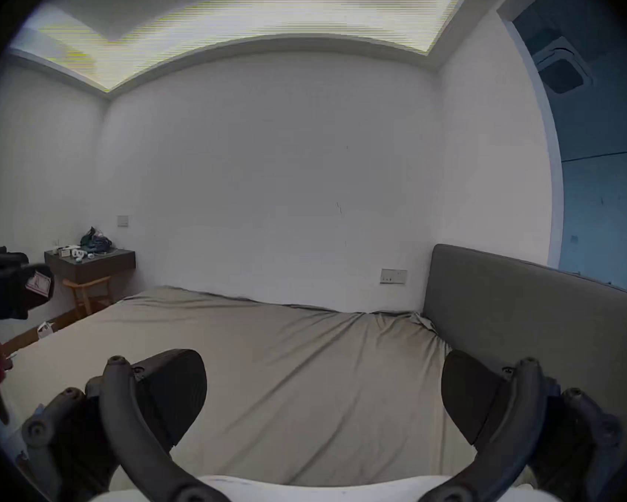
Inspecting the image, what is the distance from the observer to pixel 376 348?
2.919 ft

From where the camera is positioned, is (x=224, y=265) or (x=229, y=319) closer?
(x=229, y=319)

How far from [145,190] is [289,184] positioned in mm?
1194

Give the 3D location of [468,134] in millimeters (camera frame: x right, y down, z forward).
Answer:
(871, -670, 867)

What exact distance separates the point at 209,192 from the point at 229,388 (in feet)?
3.85

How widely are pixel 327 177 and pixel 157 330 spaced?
1253 millimetres

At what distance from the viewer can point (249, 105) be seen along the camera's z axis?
1.18 metres

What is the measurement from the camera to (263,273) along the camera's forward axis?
1.32m

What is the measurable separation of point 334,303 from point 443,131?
1410mm

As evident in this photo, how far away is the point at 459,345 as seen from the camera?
0.79 meters

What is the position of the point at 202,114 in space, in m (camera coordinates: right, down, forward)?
(-0.816, -0.991, 1.196)

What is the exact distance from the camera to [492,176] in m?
0.72

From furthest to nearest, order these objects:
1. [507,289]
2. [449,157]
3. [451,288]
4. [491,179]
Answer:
[449,157] → [451,288] → [491,179] → [507,289]

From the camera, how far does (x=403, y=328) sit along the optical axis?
1.09 m

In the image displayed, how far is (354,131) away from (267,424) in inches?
58.26

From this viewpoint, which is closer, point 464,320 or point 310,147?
point 464,320

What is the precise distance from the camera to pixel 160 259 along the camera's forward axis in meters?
1.35

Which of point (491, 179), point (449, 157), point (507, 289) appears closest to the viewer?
point (507, 289)

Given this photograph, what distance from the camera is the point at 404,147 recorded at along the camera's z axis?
46.12 inches

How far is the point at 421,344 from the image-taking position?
0.91 metres

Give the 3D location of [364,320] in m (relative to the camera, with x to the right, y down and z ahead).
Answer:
(0.307, 0.417, 1.202)

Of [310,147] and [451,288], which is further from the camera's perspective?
[310,147]

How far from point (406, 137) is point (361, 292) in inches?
41.54
